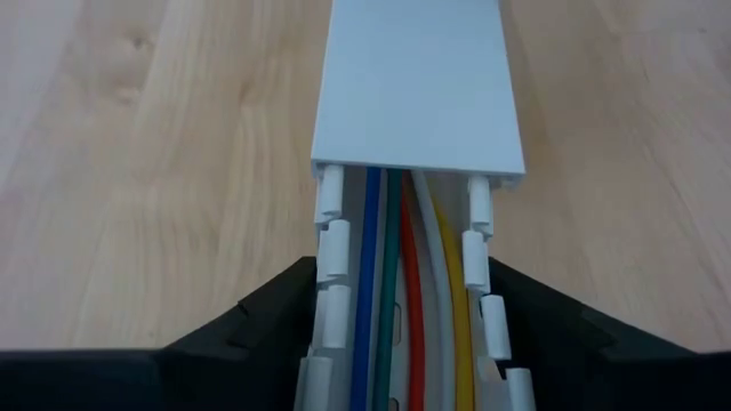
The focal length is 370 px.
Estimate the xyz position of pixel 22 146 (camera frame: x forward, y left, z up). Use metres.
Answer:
(0.150, 0.141, 0.025)

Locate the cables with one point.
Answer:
(388, 298)

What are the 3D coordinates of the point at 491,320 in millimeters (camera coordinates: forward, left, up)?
(84, -28, -25)

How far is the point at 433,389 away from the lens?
102 mm

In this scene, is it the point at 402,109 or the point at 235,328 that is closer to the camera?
the point at 235,328

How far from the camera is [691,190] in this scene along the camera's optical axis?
5.52 inches

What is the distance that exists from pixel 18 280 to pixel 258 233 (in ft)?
0.270

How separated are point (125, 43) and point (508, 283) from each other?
0.198 meters

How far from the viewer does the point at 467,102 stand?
3.63 inches

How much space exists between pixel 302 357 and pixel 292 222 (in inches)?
2.26

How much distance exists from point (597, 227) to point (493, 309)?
2.99 inches

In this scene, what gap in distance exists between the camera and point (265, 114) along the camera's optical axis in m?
0.156

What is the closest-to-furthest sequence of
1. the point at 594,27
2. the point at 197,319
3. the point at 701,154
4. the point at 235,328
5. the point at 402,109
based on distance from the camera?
1. the point at 235,328
2. the point at 402,109
3. the point at 197,319
4. the point at 701,154
5. the point at 594,27

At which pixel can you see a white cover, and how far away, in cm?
[417, 79], 9.4 cm

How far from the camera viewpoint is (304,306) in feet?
0.280

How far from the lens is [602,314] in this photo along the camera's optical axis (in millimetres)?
71

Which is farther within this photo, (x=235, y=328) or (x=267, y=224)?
(x=267, y=224)

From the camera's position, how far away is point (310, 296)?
89mm

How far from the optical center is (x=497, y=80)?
0.096 m
